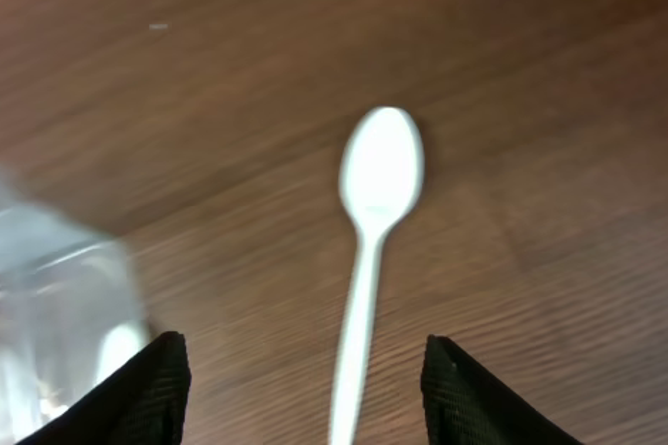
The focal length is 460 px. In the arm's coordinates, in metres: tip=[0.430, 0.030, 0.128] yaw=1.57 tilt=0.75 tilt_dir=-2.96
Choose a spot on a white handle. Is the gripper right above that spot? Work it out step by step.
White handle: pixel (363, 289)
Where the gripper would land: (353, 344)
Offset right in the picture ≈ 0.006 m
Offset up in the picture ≈ 0.027 m
Picture right, in the arm's axes = (cos(yaw), sin(yaw)) = (cos(1.57), sin(1.57)) = (0.001, 1.000)
Picture up, in the arm's axes = (-sin(yaw), cos(yaw)) = (-1.000, 0.001)
Move = offset right × picture right + offset up × picture up = 0.006 × (0.001, 1.000) + 0.027 × (-1.000, 0.001) = (-0.027, 0.006) m
New position = tip + move = (0.430, 0.030) + (-0.027, 0.006) = (0.403, 0.036) m
Length of the move = √((-0.027)² + 0.006²) = 0.028 m
Lined up (within 0.02 m)? 0.028 ≥ 0.02, so no
